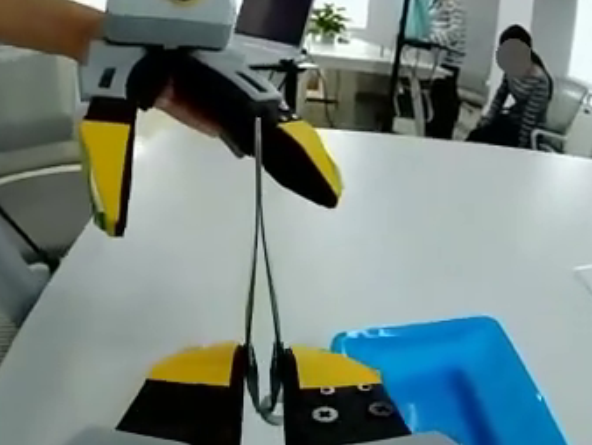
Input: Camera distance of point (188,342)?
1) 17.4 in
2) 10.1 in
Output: 2
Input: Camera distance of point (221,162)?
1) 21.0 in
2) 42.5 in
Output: 1
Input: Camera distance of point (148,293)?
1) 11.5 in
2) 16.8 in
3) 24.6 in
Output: 1
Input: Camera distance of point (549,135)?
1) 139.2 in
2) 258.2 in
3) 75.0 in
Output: 3
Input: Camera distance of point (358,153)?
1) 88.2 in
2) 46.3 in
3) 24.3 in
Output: 3
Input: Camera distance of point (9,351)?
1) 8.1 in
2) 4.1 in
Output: 1
